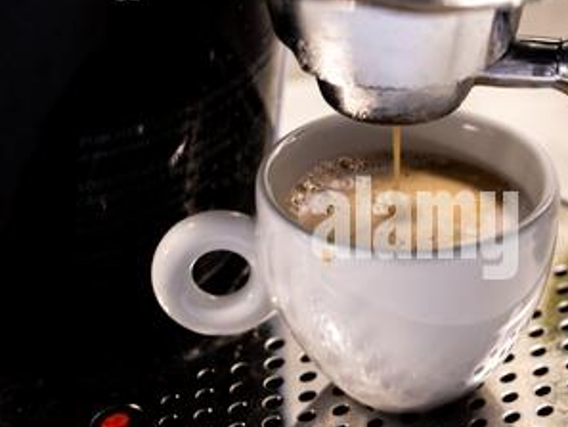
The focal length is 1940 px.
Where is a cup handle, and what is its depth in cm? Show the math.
Location: (186, 288)
Endpoints: (190, 217), (230, 334)
Size in pixels = sqrt((230 - 190)**2 + (334 - 217)**2) = 124 px
Physical size ~ 2.7 cm
Depth = focal length * physical size / size in pixels = 1940 * 2.7 / 124 = 42.2 cm
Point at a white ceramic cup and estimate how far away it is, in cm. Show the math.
Location: (373, 297)
Endpoints: (152, 274), (549, 263)
Size in pixels = sqrt((549 - 152)**2 + (274 - 263)**2) = 397 px
Physical size ~ 8.7 cm
Depth = focal length * physical size / size in pixels = 1940 * 8.7 / 397 = 42.5 cm
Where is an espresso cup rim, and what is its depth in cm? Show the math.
Location: (456, 119)
Endpoints: (257, 173), (555, 177)
Size in pixels = sqrt((555 - 257)**2 + (177 - 173)**2) = 298 px
Physical size ~ 6.4 cm
Depth = focal length * physical size / size in pixels = 1940 * 6.4 / 298 = 41.7 cm
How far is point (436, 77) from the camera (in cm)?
38.1
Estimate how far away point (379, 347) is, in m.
0.418
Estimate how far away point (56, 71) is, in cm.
41.5
